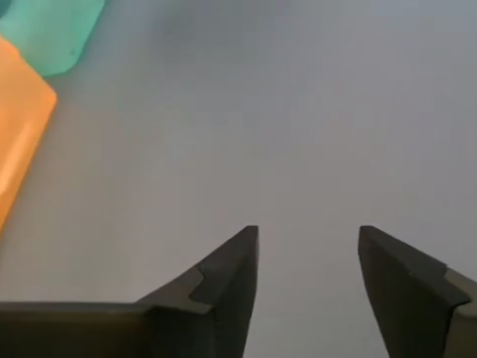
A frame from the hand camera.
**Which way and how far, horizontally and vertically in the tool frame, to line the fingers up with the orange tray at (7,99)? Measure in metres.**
Move the gripper 0.232 metres left and 0.030 metres up.

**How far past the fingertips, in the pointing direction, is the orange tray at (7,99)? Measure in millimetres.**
170 millimetres ahead.

